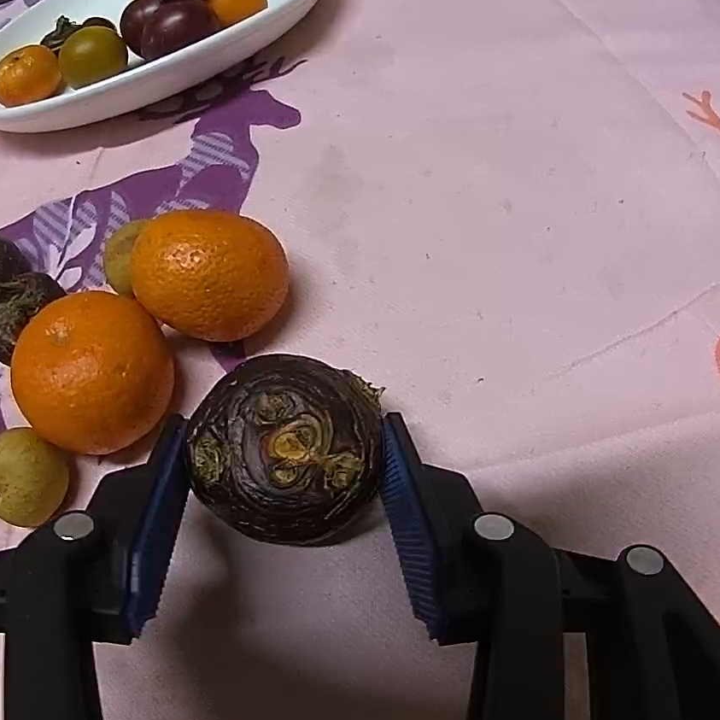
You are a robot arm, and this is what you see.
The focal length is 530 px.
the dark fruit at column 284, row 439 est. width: 4 centimeters
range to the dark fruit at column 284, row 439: 10 centimeters
